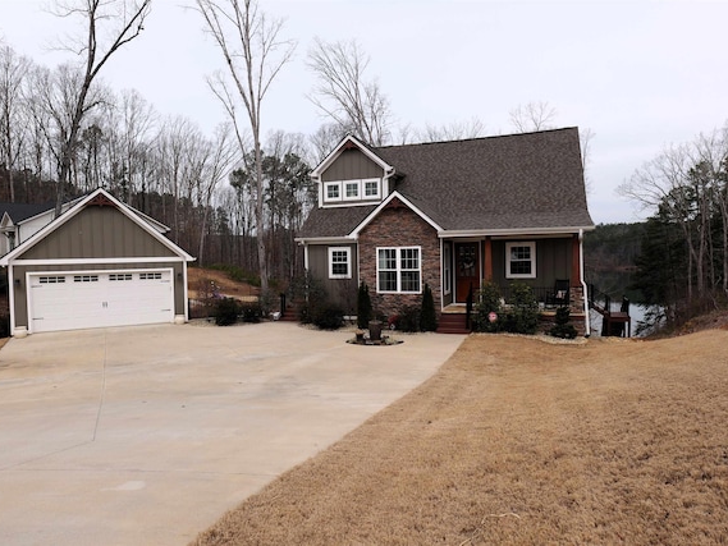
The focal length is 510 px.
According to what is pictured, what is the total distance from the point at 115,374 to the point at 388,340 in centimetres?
718

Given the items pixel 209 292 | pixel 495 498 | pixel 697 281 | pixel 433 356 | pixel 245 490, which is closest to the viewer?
pixel 495 498

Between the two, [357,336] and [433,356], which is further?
[357,336]

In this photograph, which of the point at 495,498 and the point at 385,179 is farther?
the point at 385,179

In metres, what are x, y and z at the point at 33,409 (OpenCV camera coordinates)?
(-5.35, 2.22, 8.17)

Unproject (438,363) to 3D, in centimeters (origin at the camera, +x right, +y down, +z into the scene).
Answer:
(165, 202, 1145)

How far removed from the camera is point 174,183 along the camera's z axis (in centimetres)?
4247

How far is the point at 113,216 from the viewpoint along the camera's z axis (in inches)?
724

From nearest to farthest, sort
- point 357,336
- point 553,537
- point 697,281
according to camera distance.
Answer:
point 553,537, point 357,336, point 697,281

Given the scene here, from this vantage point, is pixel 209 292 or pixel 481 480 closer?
pixel 481 480

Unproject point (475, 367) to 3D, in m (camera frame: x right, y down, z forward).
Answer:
(2.40, 2.05, 11.12)

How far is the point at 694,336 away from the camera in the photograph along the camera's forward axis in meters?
12.4

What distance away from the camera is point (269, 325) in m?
18.7

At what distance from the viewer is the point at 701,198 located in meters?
35.8

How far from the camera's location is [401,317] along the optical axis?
657 inches

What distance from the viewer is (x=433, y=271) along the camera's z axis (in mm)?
17044

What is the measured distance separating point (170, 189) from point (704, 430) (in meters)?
45.9

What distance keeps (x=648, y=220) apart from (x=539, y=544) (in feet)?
153

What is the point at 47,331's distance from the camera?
17.1 metres

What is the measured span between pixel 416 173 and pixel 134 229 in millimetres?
11138

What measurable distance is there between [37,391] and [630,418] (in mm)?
9810

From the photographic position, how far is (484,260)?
1811 cm

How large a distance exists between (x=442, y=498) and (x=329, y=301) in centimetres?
1530
